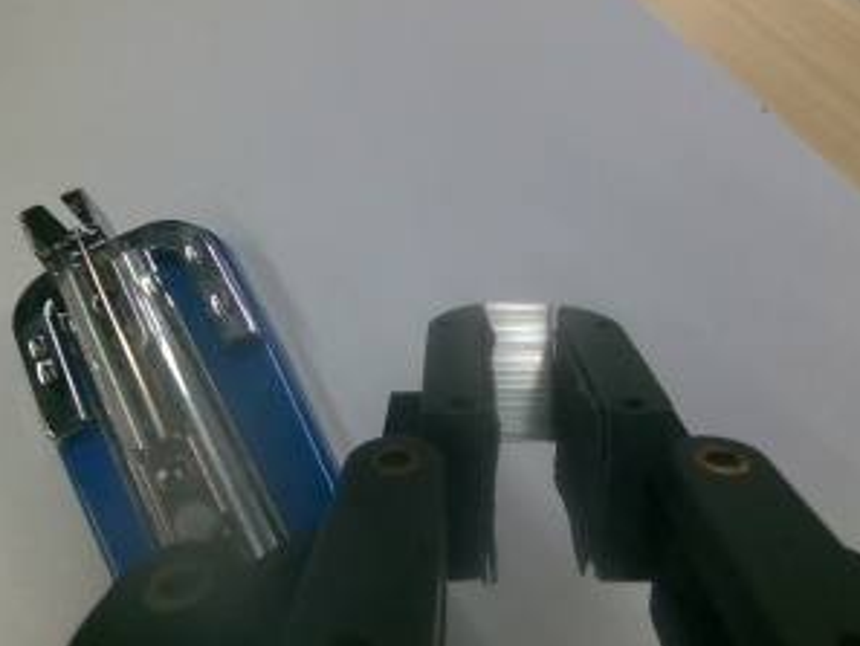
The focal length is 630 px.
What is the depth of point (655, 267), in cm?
18.0
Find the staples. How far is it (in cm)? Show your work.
Location: (522, 366)
Edges: (521, 302), (521, 438)
Size in pixels = 438 - 302 = 136 px
Real size ≈ 2.3 cm
Depth = focal length × real size / size in pixels = 630 × 2.3 / 136 = 10.7 cm
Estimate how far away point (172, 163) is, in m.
0.199
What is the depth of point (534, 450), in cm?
15.8
